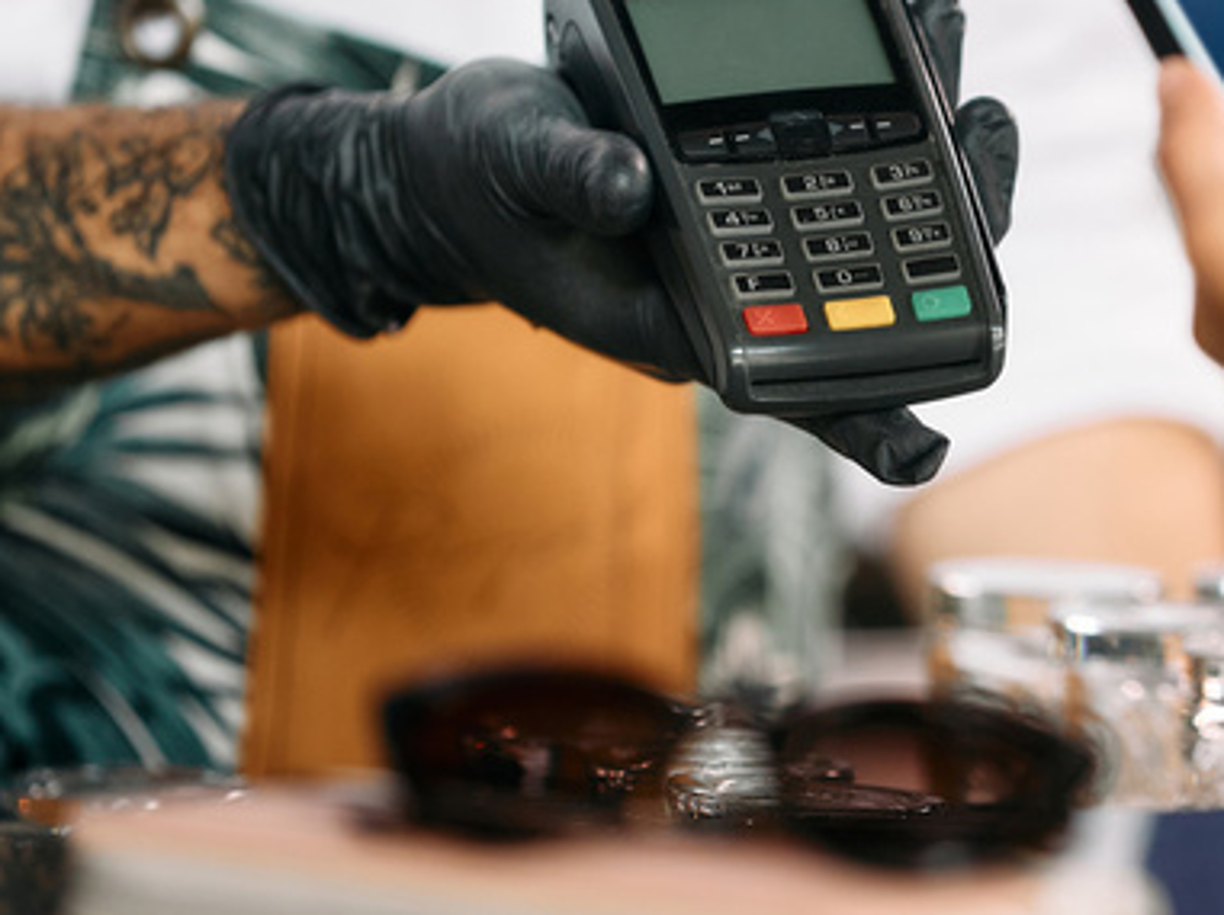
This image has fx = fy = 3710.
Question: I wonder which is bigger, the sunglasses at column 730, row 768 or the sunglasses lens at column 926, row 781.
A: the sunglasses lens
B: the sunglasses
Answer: B

